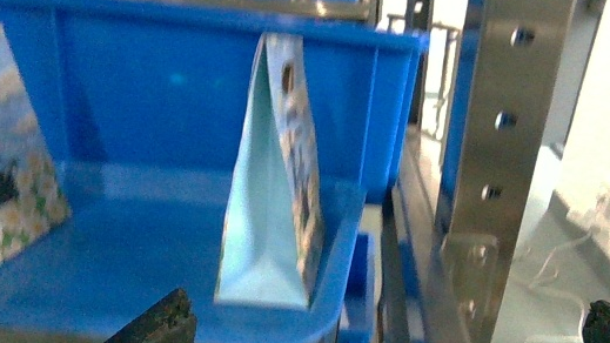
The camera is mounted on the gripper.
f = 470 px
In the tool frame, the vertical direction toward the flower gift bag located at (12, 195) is down.
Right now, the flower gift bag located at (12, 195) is 34.8 cm from the gripper tips.
